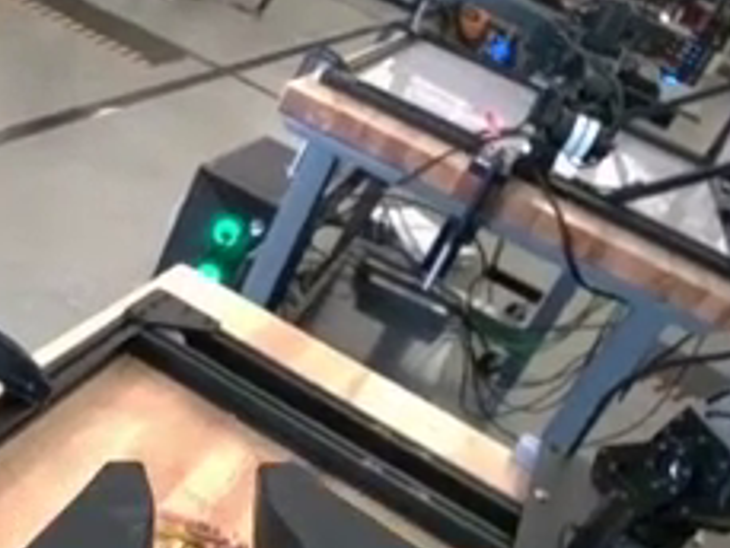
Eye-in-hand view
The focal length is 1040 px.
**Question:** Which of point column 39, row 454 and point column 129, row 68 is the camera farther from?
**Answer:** point column 129, row 68

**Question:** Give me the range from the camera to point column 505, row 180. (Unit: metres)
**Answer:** 1.71

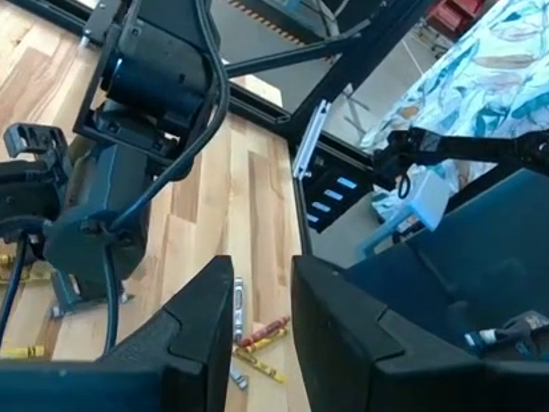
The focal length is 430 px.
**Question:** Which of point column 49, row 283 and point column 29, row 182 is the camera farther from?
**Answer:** point column 49, row 283

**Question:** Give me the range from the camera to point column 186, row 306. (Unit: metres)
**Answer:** 0.07

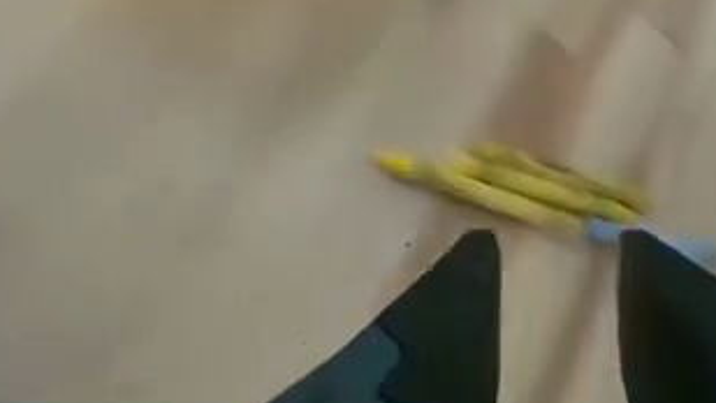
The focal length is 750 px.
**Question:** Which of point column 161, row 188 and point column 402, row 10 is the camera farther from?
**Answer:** point column 402, row 10

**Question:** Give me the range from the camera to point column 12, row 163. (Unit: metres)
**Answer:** 0.24

